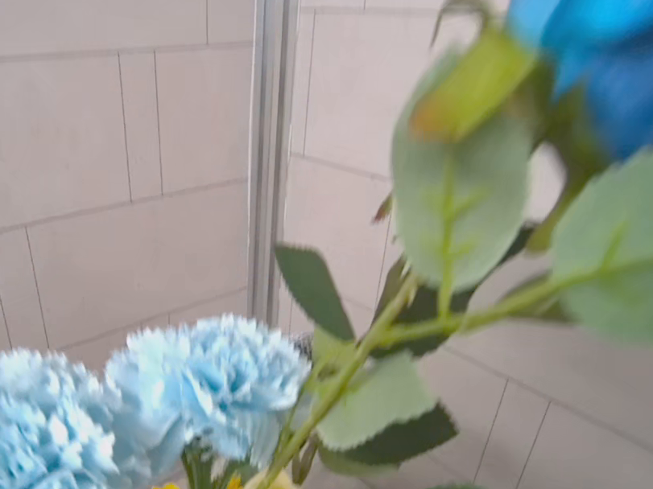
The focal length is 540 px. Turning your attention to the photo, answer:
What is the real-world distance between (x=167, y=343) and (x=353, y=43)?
459 mm

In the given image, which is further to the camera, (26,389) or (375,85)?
(375,85)

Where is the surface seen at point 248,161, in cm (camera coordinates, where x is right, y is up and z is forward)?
(-9.6, 8.6, 64.3)

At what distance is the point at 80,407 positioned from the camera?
0.132m

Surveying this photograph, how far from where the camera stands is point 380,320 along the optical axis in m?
0.150

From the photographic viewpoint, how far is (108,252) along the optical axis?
0.539 m

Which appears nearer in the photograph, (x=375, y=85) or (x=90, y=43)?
(x=90, y=43)

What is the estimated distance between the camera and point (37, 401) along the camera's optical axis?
0.131m

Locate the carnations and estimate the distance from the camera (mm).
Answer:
(9, 472), 116 mm

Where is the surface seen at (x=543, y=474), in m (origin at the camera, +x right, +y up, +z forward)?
(0.189, -0.196, 0.509)

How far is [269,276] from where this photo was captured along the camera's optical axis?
685 millimetres

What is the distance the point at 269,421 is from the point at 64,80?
16.67 inches

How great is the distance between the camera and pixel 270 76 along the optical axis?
612 mm

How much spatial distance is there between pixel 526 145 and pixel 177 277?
53.9cm

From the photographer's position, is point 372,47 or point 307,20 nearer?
point 372,47

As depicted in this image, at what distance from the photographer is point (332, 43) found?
0.584 m

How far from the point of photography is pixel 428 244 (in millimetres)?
124

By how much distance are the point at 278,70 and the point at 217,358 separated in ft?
1.622
